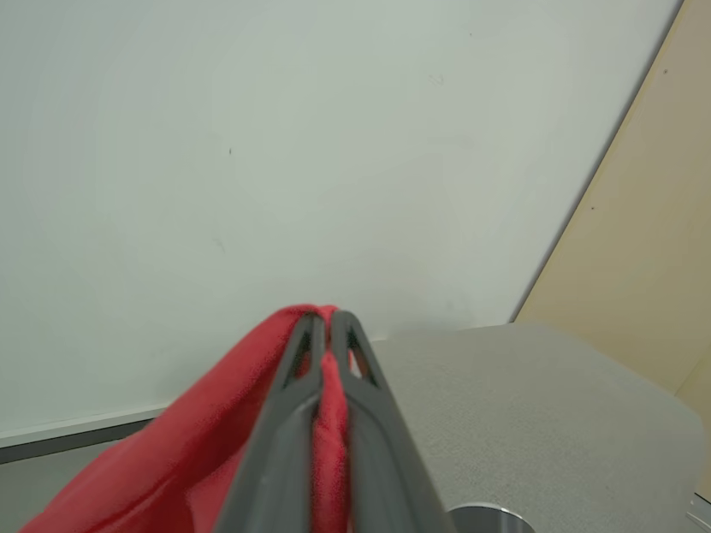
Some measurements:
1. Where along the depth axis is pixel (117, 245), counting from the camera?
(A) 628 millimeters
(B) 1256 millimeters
A
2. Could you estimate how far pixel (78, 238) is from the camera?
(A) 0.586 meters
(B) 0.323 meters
A
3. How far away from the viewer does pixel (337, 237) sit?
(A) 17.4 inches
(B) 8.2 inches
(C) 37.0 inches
C
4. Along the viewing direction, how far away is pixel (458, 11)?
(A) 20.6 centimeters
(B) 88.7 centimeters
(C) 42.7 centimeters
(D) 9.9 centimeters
B
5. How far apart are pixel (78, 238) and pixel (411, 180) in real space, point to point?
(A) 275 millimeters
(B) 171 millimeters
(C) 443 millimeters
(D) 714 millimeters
D
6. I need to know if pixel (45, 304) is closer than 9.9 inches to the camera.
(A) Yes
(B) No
B
